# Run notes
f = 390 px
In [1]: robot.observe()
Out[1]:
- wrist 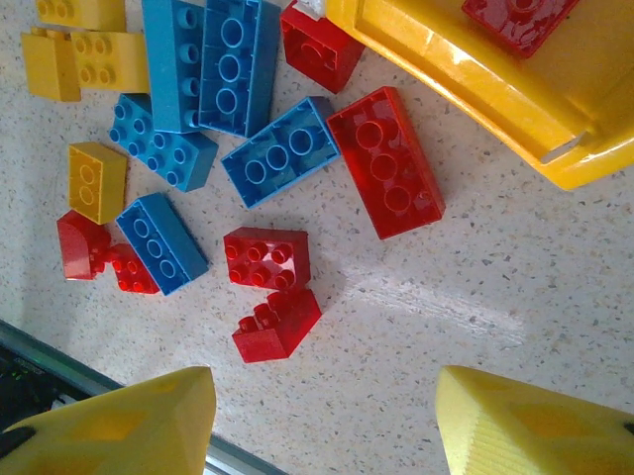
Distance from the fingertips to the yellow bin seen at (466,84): 12 cm.
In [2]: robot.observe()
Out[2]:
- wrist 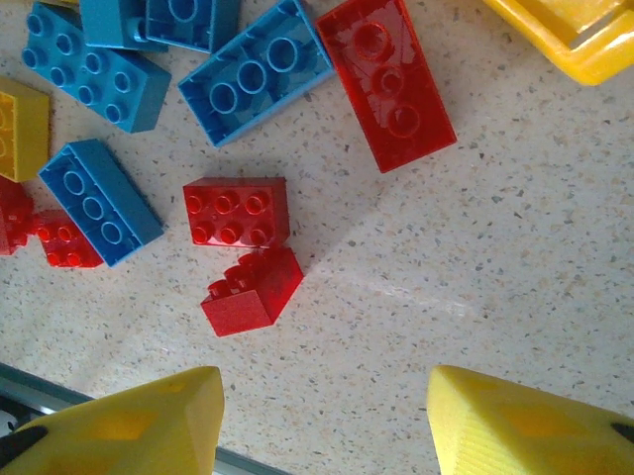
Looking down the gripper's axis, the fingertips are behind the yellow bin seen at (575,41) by 6 cm.
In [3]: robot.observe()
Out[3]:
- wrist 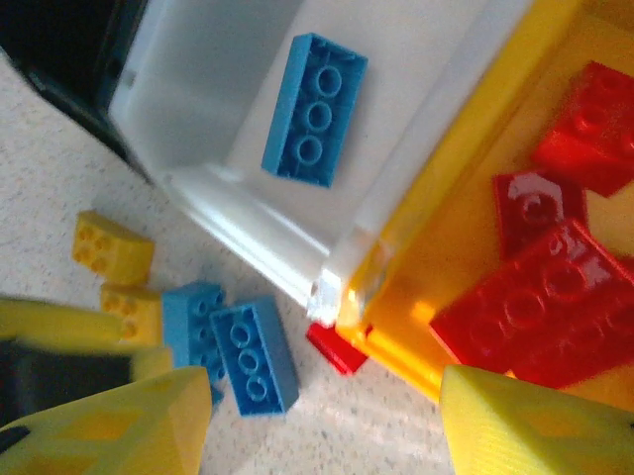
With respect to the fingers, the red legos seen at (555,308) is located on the right.
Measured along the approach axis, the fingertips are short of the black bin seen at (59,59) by 19 cm.
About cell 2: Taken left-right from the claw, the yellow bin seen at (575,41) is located 8 cm to the right.
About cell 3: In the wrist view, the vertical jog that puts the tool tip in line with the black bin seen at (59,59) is 7 cm up.
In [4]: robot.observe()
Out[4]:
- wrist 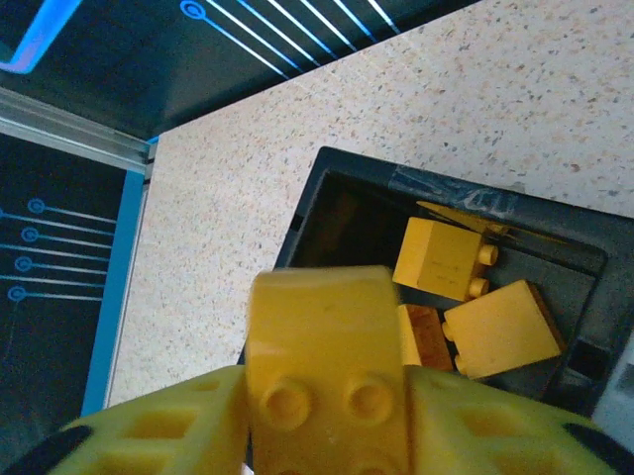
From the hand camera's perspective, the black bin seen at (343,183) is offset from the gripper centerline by 2 cm up.
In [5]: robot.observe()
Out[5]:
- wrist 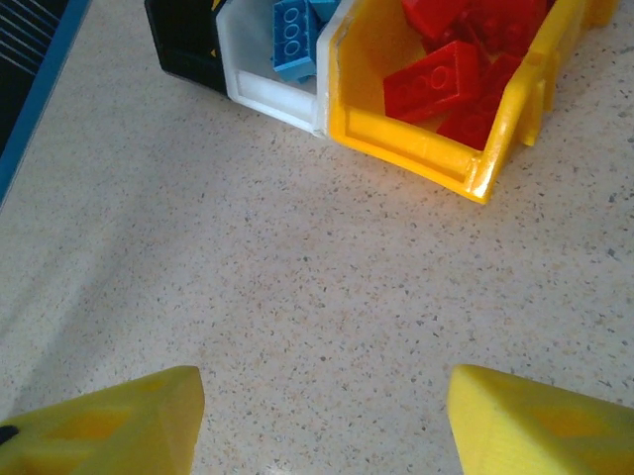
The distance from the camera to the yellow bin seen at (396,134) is 24 cm.
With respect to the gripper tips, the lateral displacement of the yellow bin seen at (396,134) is 5 cm to the right.
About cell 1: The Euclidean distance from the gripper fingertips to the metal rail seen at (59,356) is 43 cm.
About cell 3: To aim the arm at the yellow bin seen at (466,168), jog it 4 cm to the right and 4 cm up.
